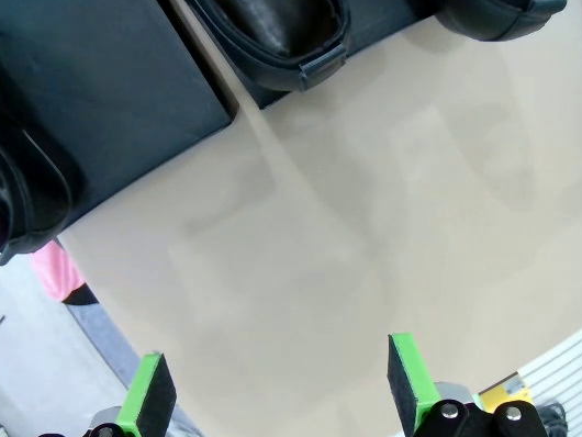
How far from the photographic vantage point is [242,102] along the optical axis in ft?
1.091

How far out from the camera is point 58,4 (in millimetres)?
226

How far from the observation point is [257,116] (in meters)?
0.335

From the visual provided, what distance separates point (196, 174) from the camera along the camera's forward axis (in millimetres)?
349

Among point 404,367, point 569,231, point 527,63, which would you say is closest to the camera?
point 404,367

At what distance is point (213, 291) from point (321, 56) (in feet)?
0.864

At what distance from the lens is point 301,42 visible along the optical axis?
21.7 centimetres

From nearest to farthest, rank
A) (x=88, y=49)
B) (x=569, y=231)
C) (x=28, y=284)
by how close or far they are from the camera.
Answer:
(x=88, y=49)
(x=569, y=231)
(x=28, y=284)

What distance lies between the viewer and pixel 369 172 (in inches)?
13.47

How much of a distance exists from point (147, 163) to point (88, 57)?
9.3cm

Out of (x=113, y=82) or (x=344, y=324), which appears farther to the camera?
(x=344, y=324)

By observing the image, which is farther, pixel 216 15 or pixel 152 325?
pixel 152 325

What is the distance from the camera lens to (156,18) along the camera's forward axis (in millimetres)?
240

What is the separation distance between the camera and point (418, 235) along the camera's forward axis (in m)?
0.352

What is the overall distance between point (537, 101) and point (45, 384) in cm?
207.0

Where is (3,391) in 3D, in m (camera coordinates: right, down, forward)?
(-1.528, 0.902, 1.580)

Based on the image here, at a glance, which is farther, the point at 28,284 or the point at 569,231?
the point at 28,284

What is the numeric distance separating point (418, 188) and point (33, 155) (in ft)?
1.033

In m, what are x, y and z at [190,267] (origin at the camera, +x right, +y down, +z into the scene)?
(-0.096, 0.046, 0.369)

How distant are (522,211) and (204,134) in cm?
29.7

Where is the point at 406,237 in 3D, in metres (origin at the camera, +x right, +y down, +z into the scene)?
(0.106, 0.017, 0.353)

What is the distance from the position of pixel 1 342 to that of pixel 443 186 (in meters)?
2.020

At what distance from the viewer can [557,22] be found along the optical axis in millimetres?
297
